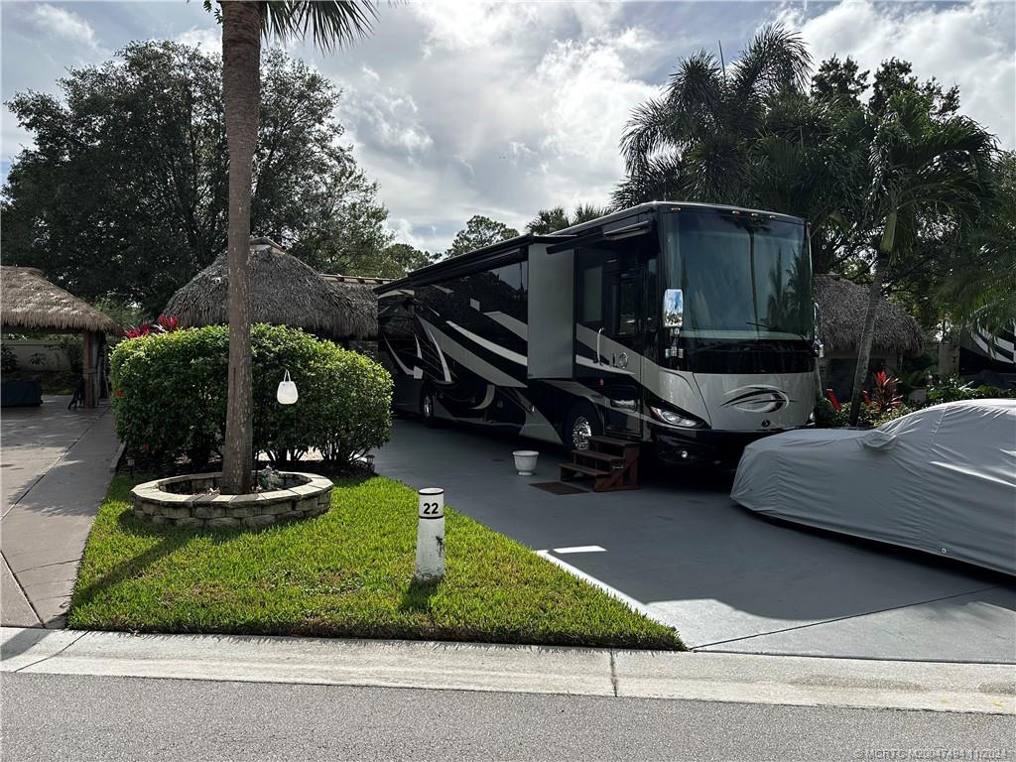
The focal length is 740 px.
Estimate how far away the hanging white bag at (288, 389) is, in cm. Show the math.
Edges: (287, 369), (290, 405)
True size ≈ 36.4 cm
Size in the image = √((290 − 287)² + (405 − 369)²) = 36 px
Depth = focal length × true size / size in the image = 740 × 36.4 / 36 = 748.2 cm
